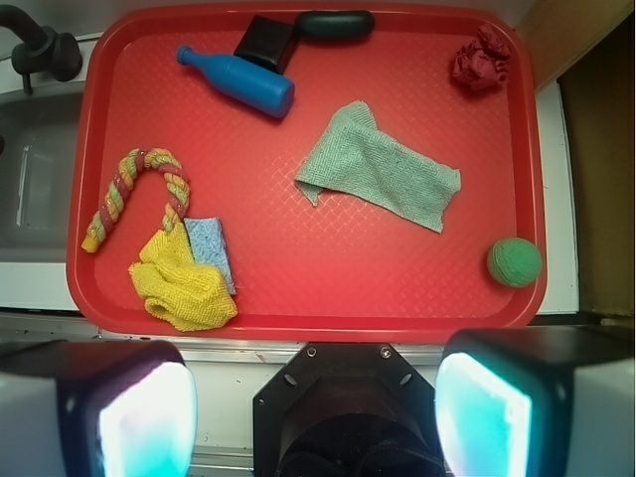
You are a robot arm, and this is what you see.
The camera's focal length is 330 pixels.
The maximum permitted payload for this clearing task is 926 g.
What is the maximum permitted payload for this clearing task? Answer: The maximum permitted payload is 926 g.
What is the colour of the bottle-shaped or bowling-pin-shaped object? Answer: The bottle-shaped or bowling-pin-shaped object is blue.
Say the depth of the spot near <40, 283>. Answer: 28.8 centimetres
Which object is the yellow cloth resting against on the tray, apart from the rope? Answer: The light blue sponge
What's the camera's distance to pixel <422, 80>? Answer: 29.6 centimetres
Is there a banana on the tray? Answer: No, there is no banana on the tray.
